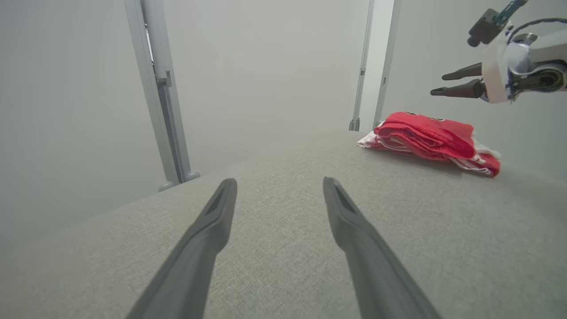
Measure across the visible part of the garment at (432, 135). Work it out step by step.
Physical size: about 6.5 cm
Edge pixels: (427, 159), (437, 118)
Apparent size = sqrt((437 - 427)^2 + (159 - 118)^2) = 42 px
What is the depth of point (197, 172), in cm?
61.0
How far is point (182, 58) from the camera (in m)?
0.495
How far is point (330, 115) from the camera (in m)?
1.020
